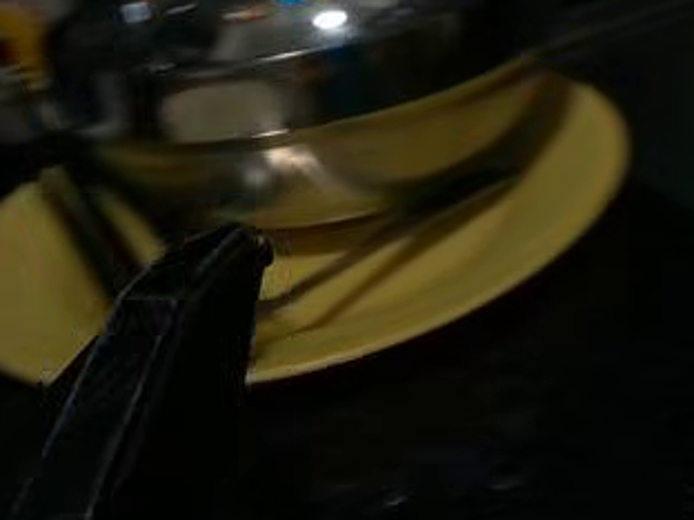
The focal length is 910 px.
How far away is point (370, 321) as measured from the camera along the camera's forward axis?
23.9cm

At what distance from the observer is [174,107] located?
0.830ft

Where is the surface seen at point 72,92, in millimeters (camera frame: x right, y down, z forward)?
(-79, -49, 273)

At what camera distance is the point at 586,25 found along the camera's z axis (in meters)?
0.509

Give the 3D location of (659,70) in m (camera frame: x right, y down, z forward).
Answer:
(0.186, -0.113, 0.519)

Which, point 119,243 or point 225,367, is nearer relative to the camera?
point 225,367

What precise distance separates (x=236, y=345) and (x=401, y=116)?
0.520 feet

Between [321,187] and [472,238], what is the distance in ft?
0.153

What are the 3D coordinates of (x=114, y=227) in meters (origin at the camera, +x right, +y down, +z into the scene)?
(-0.074, -0.011, 0.308)

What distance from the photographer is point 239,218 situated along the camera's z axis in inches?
10.88

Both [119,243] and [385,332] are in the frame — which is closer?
[385,332]

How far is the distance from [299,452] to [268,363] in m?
0.021

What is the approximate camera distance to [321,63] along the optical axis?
0.241 m

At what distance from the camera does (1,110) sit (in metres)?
0.442

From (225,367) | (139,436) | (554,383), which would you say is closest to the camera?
(139,436)

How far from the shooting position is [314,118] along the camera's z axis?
24.9 cm

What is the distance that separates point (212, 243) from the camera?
0.344 feet

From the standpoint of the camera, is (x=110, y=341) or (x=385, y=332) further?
(x=385, y=332)

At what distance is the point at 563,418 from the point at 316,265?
0.321 feet

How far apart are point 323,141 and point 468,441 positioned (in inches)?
3.67

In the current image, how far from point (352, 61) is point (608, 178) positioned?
3.21 inches

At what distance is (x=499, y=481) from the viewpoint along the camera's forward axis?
194 millimetres

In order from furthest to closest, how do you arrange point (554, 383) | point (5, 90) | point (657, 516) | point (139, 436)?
1. point (5, 90)
2. point (554, 383)
3. point (657, 516)
4. point (139, 436)
